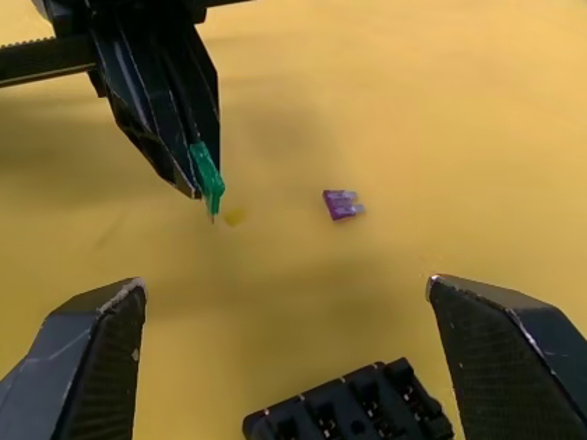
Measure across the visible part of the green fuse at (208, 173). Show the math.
Actual size ≈ 1.9 cm
Endpoints: (199, 143), (219, 207)
Size in pixels = sqrt((219 - 199)^2 + (207 - 143)^2) = 67 px
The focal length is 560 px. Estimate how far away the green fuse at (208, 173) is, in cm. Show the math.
Depth = focal length * actual size / size in pixels = 560 * 1.9 / 67 = 15.9 cm
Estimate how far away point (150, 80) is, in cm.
16.8
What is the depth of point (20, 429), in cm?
6.1
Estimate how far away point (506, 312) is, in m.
0.08
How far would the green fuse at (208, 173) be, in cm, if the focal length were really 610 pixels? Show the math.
Depth = focal length * actual size / size in pixels = 610 * 1.9 / 67 = 17.3 cm
